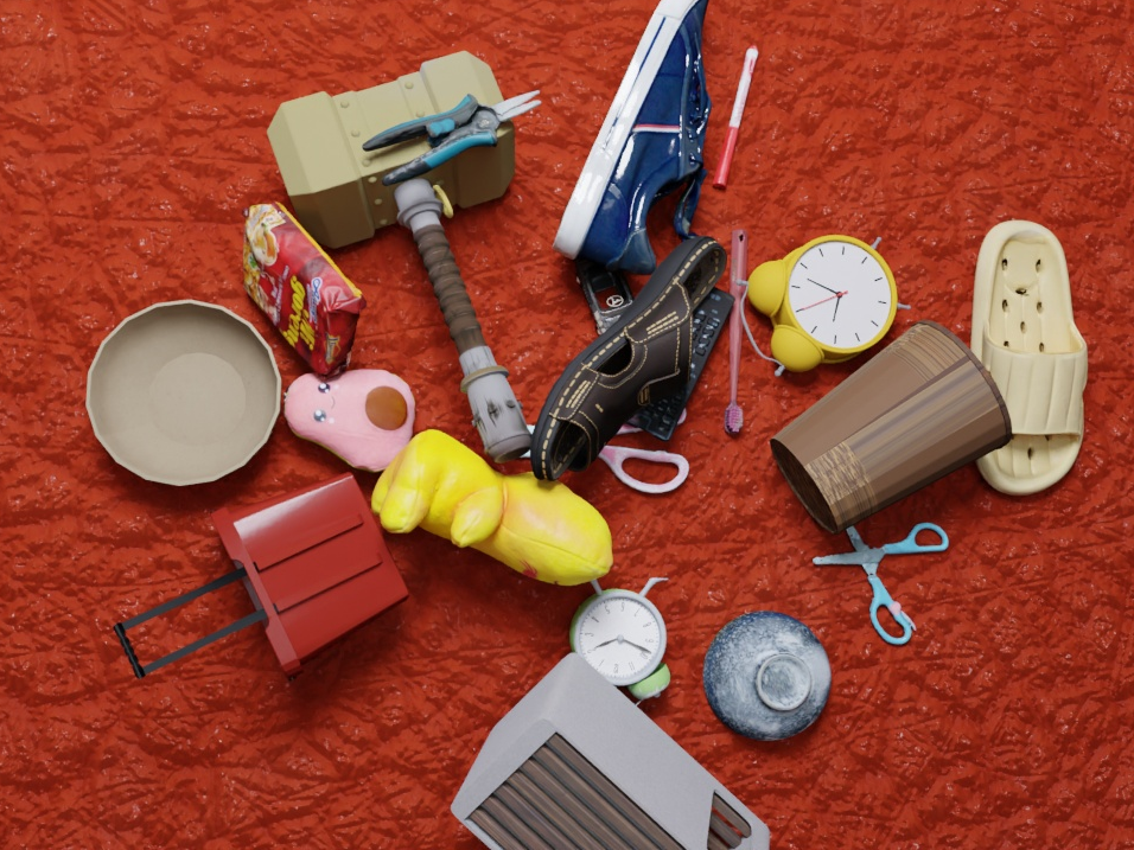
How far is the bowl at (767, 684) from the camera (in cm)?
94.4
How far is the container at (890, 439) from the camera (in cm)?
95.1
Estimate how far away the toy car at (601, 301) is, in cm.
97.1
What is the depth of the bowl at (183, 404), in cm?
90.6
